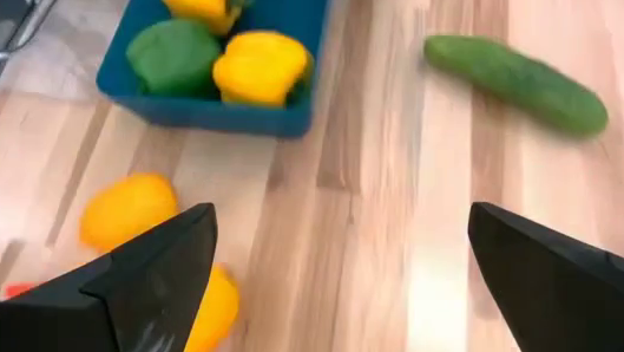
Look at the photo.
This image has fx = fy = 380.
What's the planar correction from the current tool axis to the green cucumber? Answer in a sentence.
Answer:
Lining the jaws up with the green cucumber requires a translation of 0.170 meters right and 0.002 meters up.
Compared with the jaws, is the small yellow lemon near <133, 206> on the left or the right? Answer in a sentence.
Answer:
Aligning the TCP with the small yellow lemon near <133, 206> requires a shift to the left.
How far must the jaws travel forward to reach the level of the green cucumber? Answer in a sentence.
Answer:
For the fingertips to be even with the green cucumber, the arm must advance 0.230 meters.
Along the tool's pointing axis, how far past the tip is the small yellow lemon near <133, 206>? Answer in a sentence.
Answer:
Looking down the gripper's axis, the fingertips are behind the small yellow lemon near <133, 206> by 0.162 meters.
